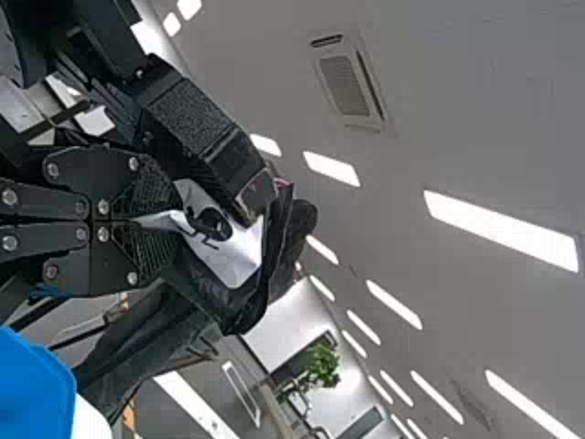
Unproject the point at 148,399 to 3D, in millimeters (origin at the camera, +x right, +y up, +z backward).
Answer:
(-1119, -1408, -3123)

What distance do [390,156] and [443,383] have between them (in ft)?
12.755

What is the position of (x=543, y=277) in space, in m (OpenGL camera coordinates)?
(1.697, -0.389, -2.608)

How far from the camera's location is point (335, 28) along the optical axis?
10.329 ft

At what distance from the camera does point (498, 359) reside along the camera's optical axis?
3870mm

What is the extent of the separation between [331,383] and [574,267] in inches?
276.75

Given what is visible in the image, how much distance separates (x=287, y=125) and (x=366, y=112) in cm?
216.8

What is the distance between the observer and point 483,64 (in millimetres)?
2085

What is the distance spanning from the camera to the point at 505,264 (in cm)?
292.2

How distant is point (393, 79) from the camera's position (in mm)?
2851

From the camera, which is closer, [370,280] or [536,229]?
[536,229]

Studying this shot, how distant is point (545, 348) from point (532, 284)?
68.0 cm

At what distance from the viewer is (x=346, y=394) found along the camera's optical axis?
337.37 inches

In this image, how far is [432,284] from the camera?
424.6 centimetres

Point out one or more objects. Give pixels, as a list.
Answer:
- black packet (233,262)

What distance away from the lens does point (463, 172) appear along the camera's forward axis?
2741 millimetres

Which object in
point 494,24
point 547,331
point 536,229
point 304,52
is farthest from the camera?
point 304,52

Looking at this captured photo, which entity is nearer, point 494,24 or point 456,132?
point 494,24
